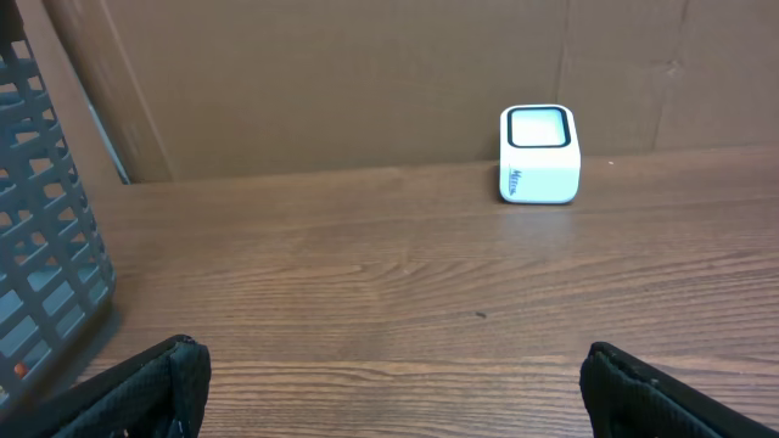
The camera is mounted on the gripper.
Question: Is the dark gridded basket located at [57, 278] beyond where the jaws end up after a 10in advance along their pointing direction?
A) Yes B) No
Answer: B) No

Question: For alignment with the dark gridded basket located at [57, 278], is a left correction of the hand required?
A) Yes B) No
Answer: A) Yes

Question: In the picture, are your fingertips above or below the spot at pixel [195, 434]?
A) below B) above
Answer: B) above

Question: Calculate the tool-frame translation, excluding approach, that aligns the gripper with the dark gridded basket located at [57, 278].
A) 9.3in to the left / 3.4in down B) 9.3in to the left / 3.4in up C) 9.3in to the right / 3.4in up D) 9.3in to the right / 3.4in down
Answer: A) 9.3in to the left / 3.4in down

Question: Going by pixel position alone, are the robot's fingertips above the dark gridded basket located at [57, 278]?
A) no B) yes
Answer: A) no

